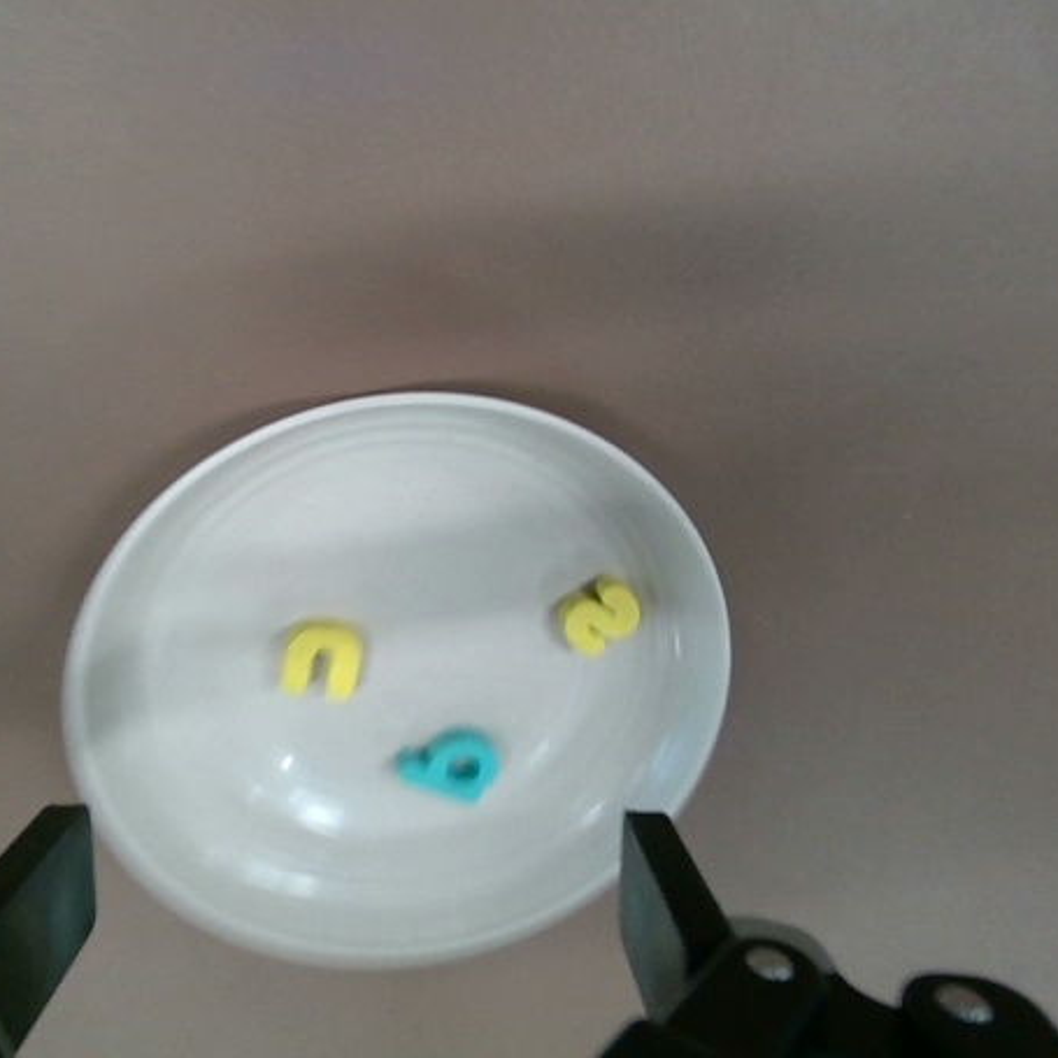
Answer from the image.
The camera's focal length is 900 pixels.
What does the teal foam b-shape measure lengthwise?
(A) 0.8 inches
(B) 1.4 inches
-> B
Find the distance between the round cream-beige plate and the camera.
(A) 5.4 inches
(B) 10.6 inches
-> B
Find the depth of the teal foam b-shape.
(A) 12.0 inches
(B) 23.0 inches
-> A
